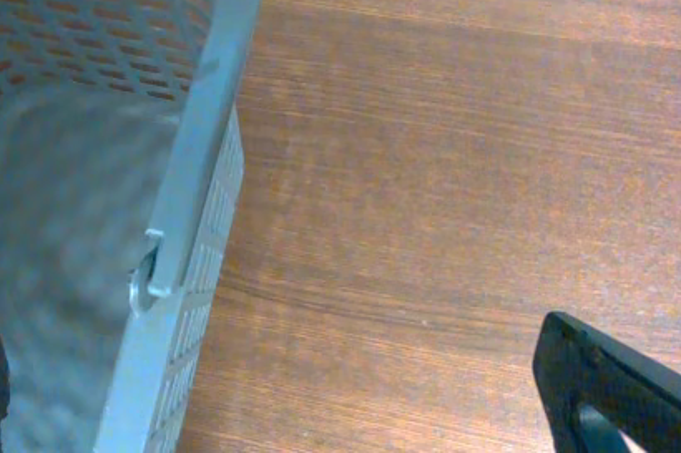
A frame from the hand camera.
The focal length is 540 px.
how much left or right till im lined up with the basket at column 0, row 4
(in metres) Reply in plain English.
Estimate: 0.181 m left.
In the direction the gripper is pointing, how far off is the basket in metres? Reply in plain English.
Something like 0.293 m.
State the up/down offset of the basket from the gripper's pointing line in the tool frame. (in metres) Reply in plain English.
0.006 m up relative to the gripper axis.
